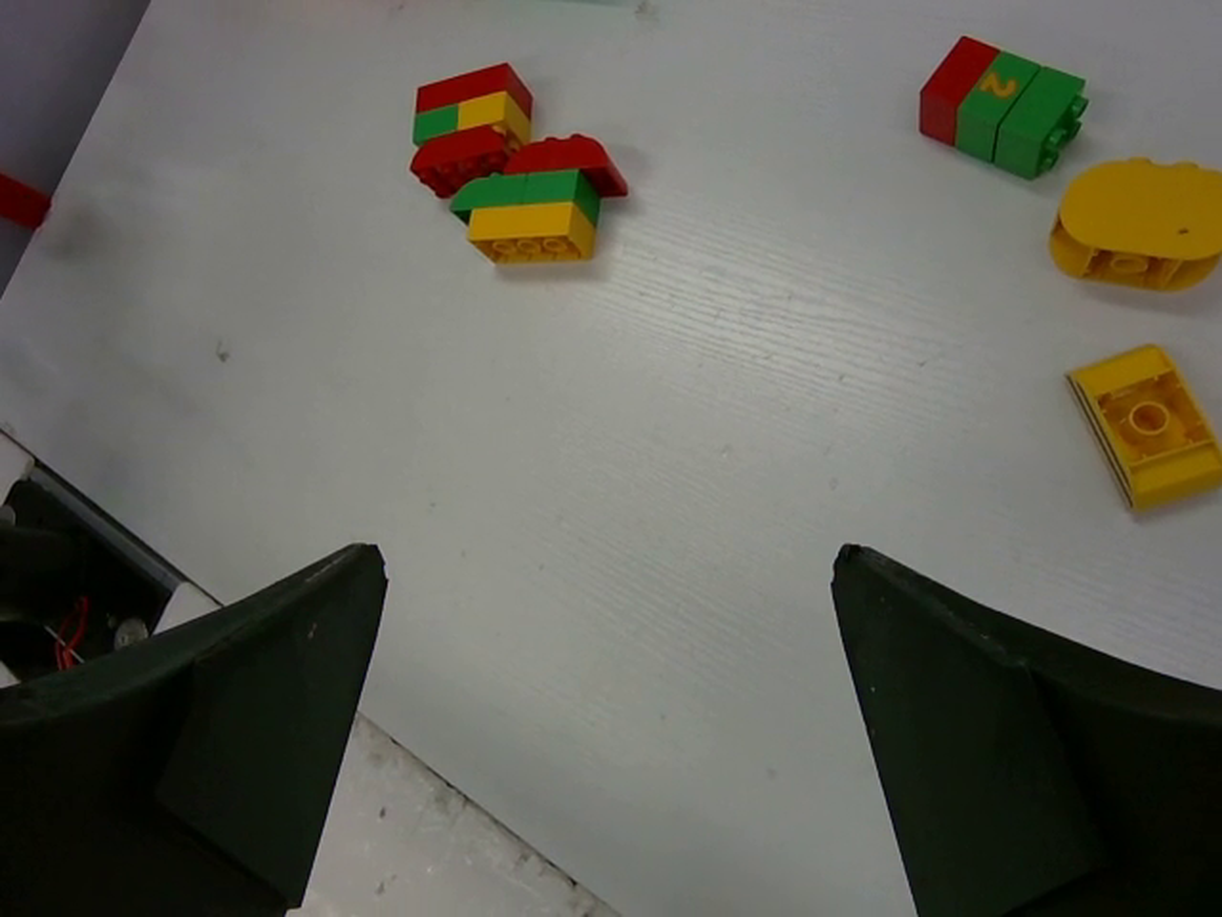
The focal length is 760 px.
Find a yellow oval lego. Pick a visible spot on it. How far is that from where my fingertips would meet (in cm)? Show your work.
Where the fingertips would meet: pixel (604, 561), depth ≈ 14.9 cm
Yellow oval lego: pixel (1138, 220), depth ≈ 29.2 cm
Ahead = object depth − fingertip depth = 29.2 − 14.9 = 14.3 cm
Right of the fingertips ≈ 21.0 cm
Down from the fingertips ≈ -11.3 cm
Total distance = √(ahead² + right² + down²) = √(14.3² + 21.0² + (-11.3)²) = 27.8 cm
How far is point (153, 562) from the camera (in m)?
0.50
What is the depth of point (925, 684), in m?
0.10
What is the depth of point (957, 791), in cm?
9.6
